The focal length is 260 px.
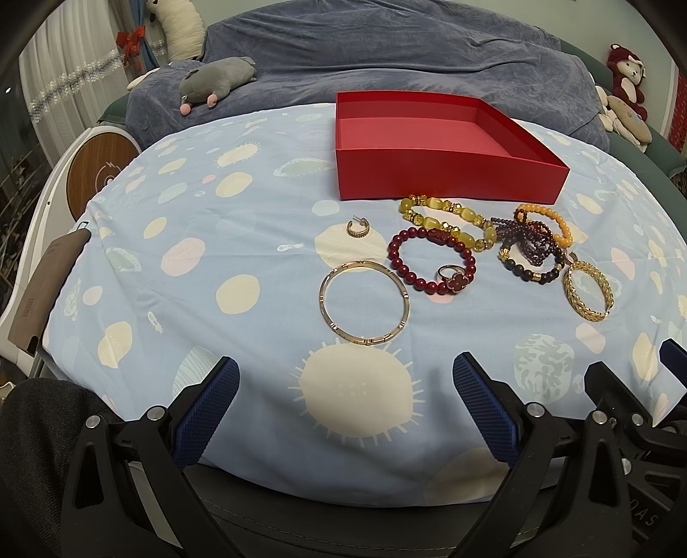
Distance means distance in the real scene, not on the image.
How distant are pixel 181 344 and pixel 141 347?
0.041 metres

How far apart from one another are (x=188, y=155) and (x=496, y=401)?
0.499 m

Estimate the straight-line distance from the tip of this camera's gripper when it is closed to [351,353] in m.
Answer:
0.016

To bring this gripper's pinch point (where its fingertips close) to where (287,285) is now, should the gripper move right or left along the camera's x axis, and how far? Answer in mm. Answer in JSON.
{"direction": "left", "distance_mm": 38}

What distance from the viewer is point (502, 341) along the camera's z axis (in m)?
0.139

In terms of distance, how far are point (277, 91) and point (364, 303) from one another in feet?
3.264

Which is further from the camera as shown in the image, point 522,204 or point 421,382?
point 522,204

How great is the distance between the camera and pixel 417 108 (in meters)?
0.352

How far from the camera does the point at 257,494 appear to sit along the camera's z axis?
0.102 meters

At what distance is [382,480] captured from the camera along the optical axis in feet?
0.329

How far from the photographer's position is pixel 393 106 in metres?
0.353

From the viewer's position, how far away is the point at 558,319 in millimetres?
141

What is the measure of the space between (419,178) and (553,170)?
0.146m

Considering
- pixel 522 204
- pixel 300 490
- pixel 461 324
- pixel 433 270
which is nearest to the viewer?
pixel 300 490

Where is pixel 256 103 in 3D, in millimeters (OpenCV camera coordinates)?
(-330, -662, 795)

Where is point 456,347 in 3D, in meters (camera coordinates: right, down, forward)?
(0.066, 0.040, 0.141)

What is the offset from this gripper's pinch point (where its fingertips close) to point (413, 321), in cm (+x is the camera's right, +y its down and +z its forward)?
(4.2, -0.9, 2.4)

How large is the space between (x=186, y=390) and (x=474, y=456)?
136 millimetres

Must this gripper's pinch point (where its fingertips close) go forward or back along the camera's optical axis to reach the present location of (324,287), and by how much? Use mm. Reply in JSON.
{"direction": "forward", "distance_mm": 43}

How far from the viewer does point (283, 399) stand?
0.130m

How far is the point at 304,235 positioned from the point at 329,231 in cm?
2.0

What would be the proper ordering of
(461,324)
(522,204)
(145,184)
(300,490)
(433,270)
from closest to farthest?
(300,490) < (461,324) < (433,270) < (522,204) < (145,184)

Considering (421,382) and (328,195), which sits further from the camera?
(328,195)

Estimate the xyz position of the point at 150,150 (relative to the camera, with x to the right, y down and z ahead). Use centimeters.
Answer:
(-45.1, -30.0, 44.1)

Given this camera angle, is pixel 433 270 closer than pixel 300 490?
No

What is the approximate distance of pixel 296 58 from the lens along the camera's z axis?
97.5 cm

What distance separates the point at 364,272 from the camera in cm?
17.9
